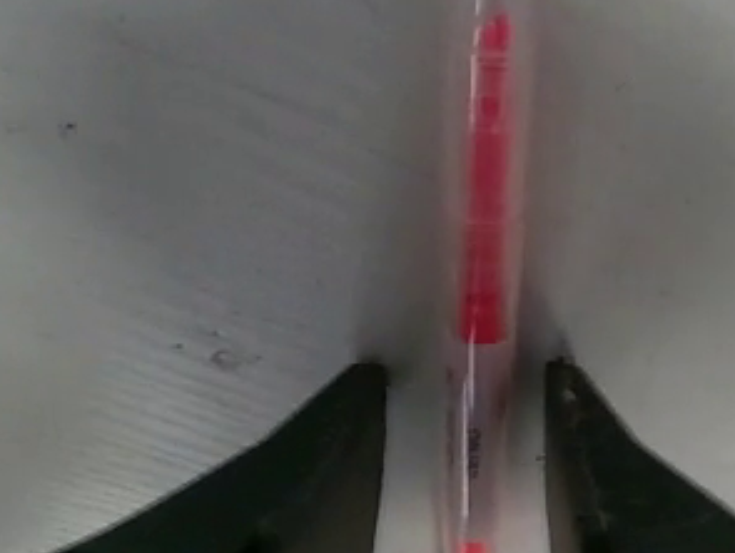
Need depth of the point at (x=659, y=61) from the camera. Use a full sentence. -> Measured from the camera, the point at (x=659, y=61) is 10.8 cm away.
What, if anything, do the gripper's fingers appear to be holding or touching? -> Nothing, as far as can be seen
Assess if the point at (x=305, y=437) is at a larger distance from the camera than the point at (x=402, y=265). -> No
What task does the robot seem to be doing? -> Probably lining up to grasp a pen
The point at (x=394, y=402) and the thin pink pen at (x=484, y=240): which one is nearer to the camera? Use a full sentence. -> The nearer to the camera, of the point at (x=394, y=402) and the thin pink pen at (x=484, y=240), is the thin pink pen at (x=484, y=240).
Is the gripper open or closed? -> Open
